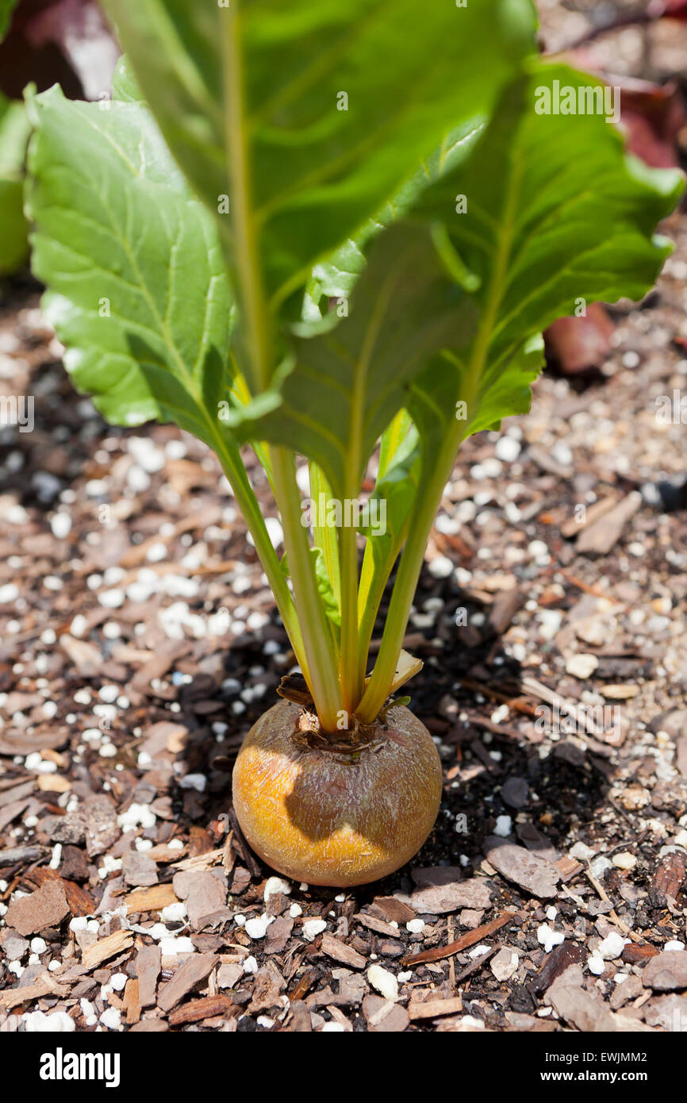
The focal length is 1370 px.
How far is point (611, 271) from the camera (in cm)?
34.8
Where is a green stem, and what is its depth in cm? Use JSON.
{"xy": [440, 478], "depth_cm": 36.9}
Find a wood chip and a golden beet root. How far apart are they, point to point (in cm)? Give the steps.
Wood chip: at (460, 942), depth ≈ 40.9 cm
Golden beet root: at (335, 797), depth ≈ 39.6 cm
Gap in the image plane ≈ 5.9 cm
Depth gap = 40.9 − 39.6 = 1.3 cm
Total distance = √(gap in the image plane² + depth gap²) = √(5.9² + 1.3²) = 6.0 cm
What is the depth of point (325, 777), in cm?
39.9
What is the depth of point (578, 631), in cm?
50.7
